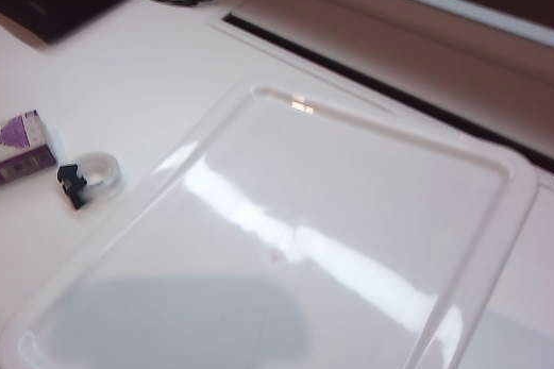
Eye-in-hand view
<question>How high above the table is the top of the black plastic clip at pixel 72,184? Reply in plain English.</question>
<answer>The top of the black plastic clip at pixel 72,184 is 0.7 inches above the table.</answer>
